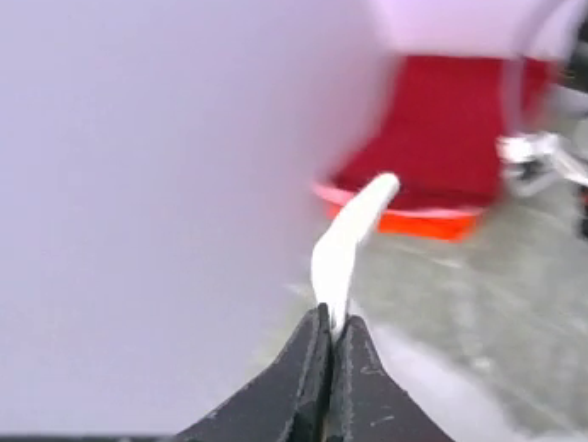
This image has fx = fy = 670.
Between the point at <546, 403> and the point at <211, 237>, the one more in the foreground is the point at <546, 403>.
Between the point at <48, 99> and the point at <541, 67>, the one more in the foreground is the point at <48, 99>.
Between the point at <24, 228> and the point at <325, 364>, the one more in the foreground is the point at <325, 364>.
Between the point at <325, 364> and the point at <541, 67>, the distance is 0.809m.
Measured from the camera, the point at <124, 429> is 0.665m away.
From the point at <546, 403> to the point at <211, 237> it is 0.381m.
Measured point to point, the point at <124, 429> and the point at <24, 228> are 0.228m apart.
